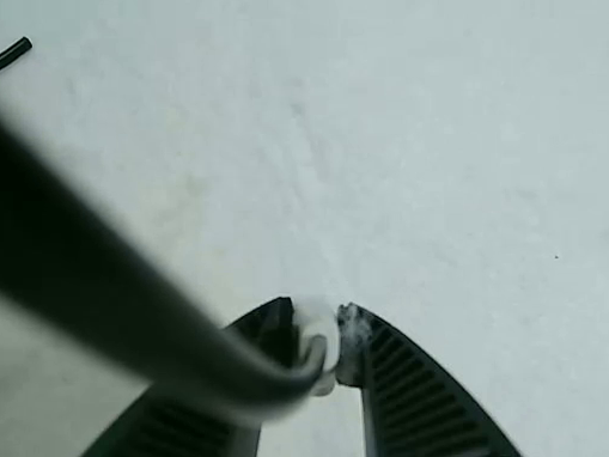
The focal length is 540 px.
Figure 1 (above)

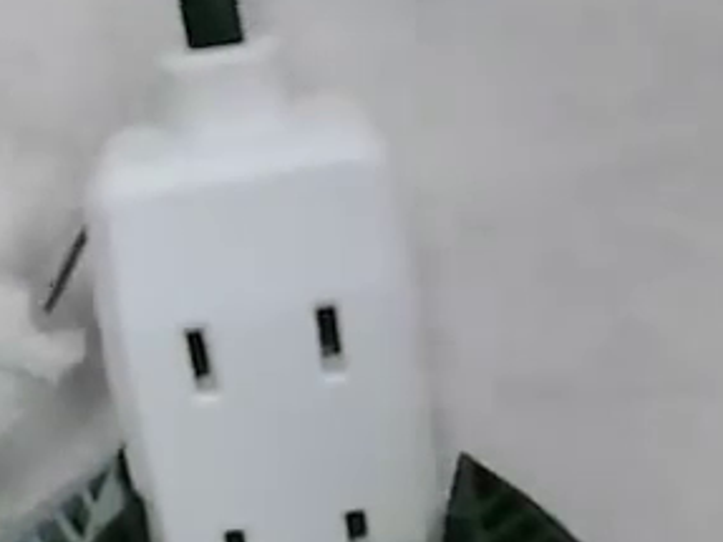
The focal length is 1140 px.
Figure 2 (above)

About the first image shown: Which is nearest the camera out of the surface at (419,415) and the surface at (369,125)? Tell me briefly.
The surface at (419,415) is closest.
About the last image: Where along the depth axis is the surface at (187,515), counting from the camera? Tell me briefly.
About 0.114 metres from the camera.
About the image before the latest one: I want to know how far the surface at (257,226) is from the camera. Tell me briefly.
0.216 metres or so.
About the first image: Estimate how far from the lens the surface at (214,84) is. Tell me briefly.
Roughly 0.231 metres from the viewpoint.
